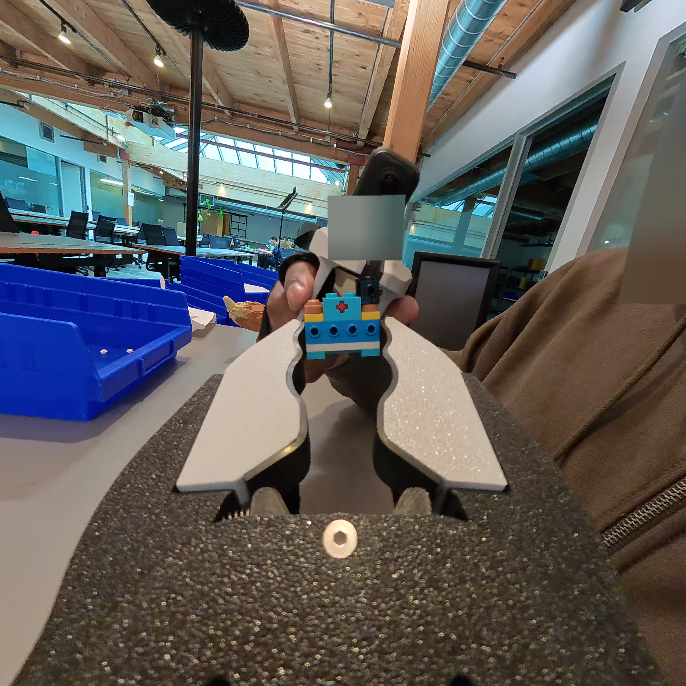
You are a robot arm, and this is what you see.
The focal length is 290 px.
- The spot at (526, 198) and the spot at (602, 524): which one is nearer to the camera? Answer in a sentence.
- It looks like the spot at (602, 524) is nearer.
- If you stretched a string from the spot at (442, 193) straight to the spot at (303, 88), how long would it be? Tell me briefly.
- Roughly 2.74 metres in a straight line.
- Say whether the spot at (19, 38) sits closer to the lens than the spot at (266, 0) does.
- No
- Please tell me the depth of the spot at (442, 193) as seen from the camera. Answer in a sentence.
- Its depth is about 4.91 metres.
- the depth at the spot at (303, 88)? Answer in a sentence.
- I'd estimate 4.50 metres.
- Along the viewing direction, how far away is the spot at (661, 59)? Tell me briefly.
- Approximately 1.53 metres.
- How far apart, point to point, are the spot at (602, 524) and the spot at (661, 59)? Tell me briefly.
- Roughly 2.61 metres.
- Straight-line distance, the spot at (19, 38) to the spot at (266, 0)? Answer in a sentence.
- I get 4.27 metres.
